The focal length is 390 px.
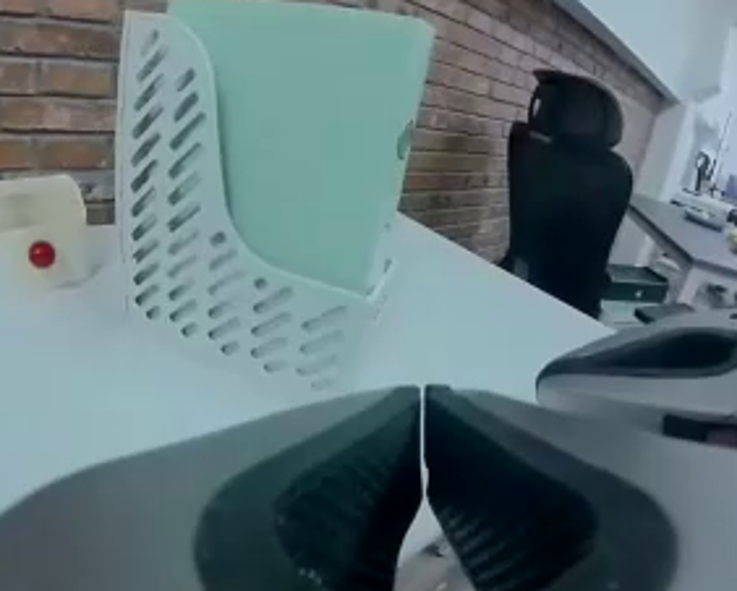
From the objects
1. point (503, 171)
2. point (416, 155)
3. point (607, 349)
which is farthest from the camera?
point (503, 171)

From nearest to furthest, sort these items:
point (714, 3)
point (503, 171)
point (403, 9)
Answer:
1. point (403, 9)
2. point (503, 171)
3. point (714, 3)

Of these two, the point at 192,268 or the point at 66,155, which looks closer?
the point at 192,268

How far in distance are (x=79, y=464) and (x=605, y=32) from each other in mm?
1774

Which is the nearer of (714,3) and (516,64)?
(516,64)

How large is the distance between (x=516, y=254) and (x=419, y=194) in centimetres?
35.2

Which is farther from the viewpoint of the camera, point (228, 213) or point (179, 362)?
point (179, 362)

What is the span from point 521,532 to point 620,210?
0.887 metres

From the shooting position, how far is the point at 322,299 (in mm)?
315

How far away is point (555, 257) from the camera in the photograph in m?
0.981

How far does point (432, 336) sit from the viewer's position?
20.20 inches

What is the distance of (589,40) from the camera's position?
1230 millimetres

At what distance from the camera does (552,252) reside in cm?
98.3

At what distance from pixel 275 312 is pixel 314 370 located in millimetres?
62

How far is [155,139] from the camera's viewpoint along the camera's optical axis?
0.295 m

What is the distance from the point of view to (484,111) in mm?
1060

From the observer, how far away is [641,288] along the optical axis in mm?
1139

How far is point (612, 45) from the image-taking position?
125.2 cm

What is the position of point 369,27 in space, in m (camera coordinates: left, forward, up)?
(0.002, 0.221, 0.175)

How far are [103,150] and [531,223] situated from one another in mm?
1006

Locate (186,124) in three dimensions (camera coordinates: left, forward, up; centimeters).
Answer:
(14.7, 27.9, 12.8)

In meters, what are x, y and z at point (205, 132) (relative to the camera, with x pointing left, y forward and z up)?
(0.129, 0.277, 0.120)

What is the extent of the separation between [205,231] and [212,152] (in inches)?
2.69
